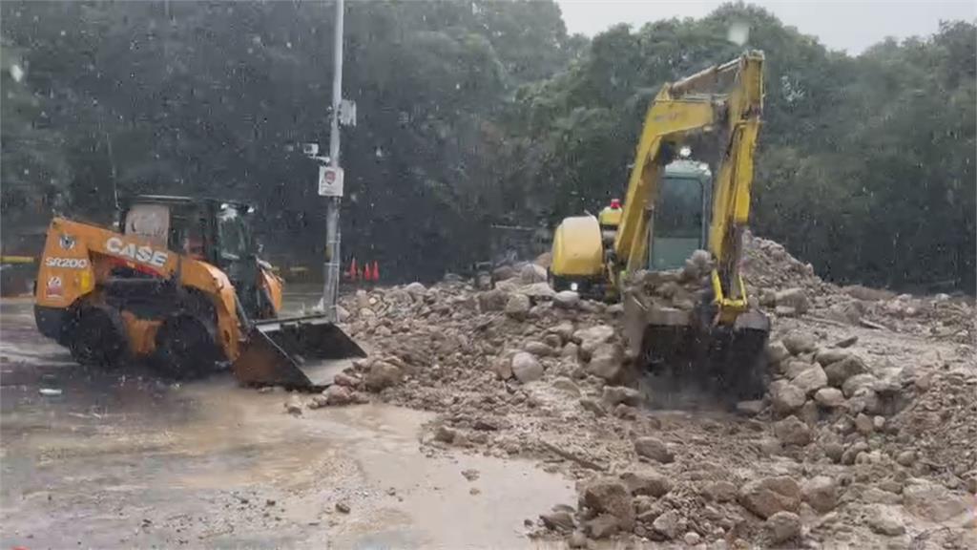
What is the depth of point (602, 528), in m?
5.754
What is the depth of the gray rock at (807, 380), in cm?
935.9
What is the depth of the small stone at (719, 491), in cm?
617.2
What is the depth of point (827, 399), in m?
9.031
